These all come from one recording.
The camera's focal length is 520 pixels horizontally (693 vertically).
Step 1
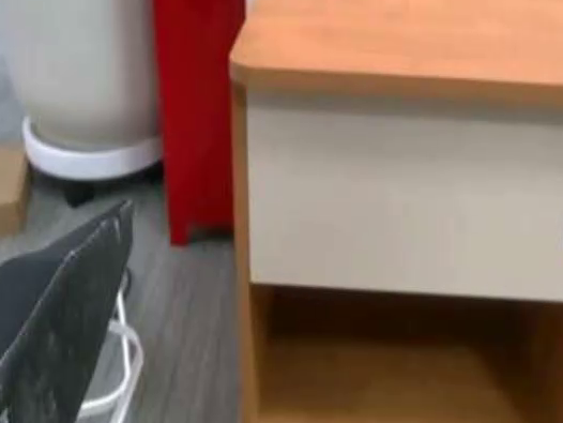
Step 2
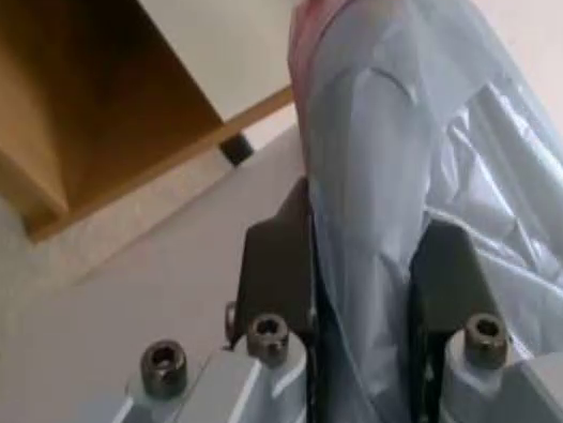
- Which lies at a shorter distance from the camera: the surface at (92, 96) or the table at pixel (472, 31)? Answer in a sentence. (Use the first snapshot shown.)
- Out of the surface at (92, 96) and the table at pixel (472, 31), closest to the camera is the table at pixel (472, 31).
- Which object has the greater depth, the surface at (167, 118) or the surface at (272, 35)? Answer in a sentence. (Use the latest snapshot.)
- Between the surface at (167, 118) and the surface at (272, 35), the greater distance from the camera belongs to the surface at (167, 118).
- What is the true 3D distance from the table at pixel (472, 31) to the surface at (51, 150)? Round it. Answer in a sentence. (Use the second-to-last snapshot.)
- The distance separating the table at pixel (472, 31) and the surface at (51, 150) is roughly 89 cm.
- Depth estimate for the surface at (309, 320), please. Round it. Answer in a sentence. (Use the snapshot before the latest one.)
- The surface at (309, 320) has a depth from the camera of 79 cm.
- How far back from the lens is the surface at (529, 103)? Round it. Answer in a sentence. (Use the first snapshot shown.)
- Looking through the camera, the surface at (529, 103) is about 39 cm away.
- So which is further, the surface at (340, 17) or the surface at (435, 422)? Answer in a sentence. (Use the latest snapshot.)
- Between the surface at (340, 17) and the surface at (435, 422), the greater distance from the camera belongs to the surface at (340, 17).
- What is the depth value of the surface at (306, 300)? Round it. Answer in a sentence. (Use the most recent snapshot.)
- By my estimate, the surface at (306, 300) is 10 cm from the camera.
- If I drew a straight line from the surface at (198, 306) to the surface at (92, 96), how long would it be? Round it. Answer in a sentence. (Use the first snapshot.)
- The straight-line distance between the surface at (198, 306) and the surface at (92, 96) is 39 cm.
